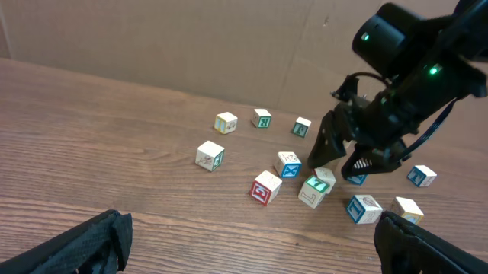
From the camera's view, which side of the green-lettered cube seen at (261, 118) should I push, right or left, to slide it toward the block seen at (363, 208)? Answer: left
If the wrist camera were aimed at the pale wooden cube seen at (267, 183), which way should it pan to aim at the yellow-faced cube seen at (406, 208), left or right? Answer: right
Which vertical edge of the picture, left or right, is nearest to the block seen at (363, 208)? Answer: right
If the yellow-faced cube seen at (406, 208) and the green-lettered cube seen at (261, 118) exchange spots in this image, where does the green-lettered cube seen at (261, 118) sit relative to the yellow-faced cube seen at (406, 208), right or left? Answer: right
To touch the block seen at (363, 208), would the camera have to travel farther than the green-lettered cube seen at (261, 118) is from it? Answer: no
